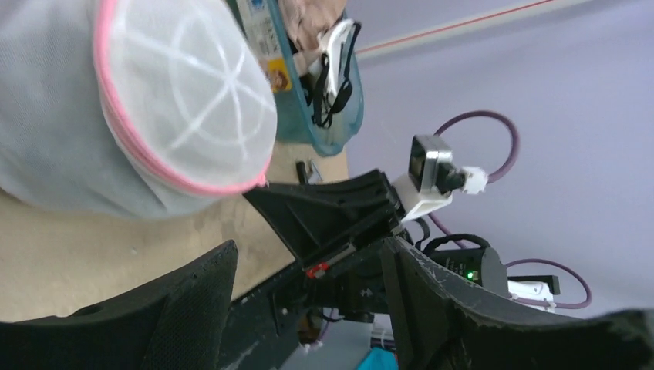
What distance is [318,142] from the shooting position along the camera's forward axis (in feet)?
1.514

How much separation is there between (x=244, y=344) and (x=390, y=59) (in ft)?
2.029

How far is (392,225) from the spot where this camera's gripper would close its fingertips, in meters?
0.133

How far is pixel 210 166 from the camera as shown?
0.224 m

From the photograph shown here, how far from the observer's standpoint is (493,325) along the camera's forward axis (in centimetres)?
6.1

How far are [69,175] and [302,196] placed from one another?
15.8 centimetres

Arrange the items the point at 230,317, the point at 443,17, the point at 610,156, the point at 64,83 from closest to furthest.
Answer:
the point at 64,83 → the point at 230,317 → the point at 610,156 → the point at 443,17

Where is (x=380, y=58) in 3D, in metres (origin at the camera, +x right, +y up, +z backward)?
(0.108, 0.288, -0.733)

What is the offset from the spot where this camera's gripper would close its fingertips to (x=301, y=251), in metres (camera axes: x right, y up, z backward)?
(-0.019, -0.031, -0.146)

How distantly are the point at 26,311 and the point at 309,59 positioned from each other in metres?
0.387

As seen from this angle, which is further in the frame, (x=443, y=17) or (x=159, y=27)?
(x=443, y=17)

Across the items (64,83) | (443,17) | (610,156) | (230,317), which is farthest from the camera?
(443,17)

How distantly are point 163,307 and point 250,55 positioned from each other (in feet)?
0.720

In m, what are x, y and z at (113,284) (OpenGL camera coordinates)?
(-0.188, -0.083, -0.283)

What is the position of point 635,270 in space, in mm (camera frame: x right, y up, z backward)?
(553, -149, -596)

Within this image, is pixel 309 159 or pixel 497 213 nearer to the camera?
pixel 309 159

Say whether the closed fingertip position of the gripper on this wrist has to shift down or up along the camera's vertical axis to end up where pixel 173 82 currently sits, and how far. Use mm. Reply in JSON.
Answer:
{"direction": "up", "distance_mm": 86}

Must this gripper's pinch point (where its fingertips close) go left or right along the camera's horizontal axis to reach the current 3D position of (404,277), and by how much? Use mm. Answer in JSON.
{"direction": "right", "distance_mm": 36}

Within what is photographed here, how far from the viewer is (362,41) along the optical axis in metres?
0.743

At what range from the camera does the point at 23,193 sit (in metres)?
0.215

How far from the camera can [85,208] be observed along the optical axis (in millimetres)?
227

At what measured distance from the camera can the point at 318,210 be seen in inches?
11.06

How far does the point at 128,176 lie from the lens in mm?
203

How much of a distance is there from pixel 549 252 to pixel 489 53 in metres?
0.410

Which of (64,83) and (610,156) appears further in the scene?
(610,156)

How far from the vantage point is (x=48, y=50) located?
170 millimetres

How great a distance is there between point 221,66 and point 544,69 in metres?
0.625
